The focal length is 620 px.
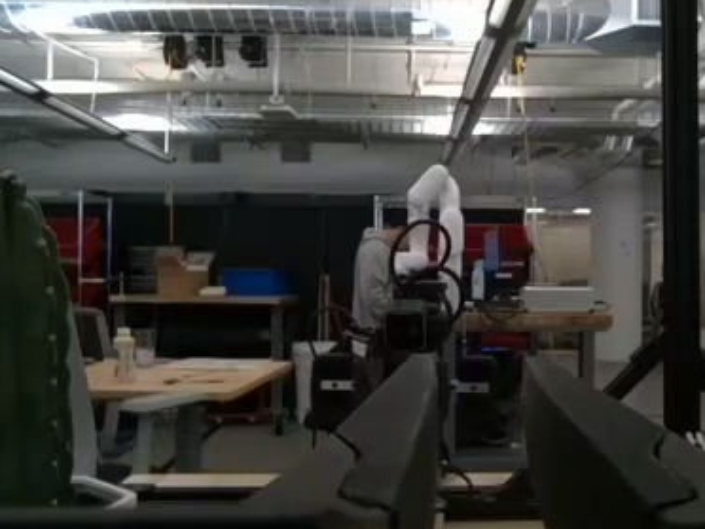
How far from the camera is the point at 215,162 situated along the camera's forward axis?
5.06m

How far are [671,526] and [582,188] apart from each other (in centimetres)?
509.8

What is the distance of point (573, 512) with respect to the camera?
0.08 meters

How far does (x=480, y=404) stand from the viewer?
63.6 cm

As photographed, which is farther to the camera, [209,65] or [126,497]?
[209,65]

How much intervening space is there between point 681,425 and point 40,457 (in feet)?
2.29

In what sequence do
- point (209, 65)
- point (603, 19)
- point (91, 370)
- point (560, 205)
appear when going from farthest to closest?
point (560, 205), point (209, 65), point (603, 19), point (91, 370)

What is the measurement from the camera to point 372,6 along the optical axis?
3401 mm

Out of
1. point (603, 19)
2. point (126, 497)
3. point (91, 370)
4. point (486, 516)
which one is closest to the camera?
point (126, 497)

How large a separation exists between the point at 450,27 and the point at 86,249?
2650 millimetres

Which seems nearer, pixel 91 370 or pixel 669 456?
pixel 669 456

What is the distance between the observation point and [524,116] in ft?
15.10

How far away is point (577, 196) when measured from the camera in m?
4.77

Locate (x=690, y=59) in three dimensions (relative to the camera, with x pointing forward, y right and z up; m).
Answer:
(0.741, 0.431, 0.262)

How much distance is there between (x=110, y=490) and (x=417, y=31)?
3.40 metres

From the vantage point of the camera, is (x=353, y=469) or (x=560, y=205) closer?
(x=353, y=469)

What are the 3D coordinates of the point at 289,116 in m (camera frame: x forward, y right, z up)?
(4.761, -0.461, 1.114)

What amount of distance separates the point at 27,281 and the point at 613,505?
1.455 feet

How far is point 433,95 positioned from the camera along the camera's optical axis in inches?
170.64

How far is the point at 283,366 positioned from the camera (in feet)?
8.79

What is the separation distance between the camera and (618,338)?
4.58 m

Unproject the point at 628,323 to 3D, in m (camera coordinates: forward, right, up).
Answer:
(4.588, 2.168, -0.460)

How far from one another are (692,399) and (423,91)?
4.02 metres
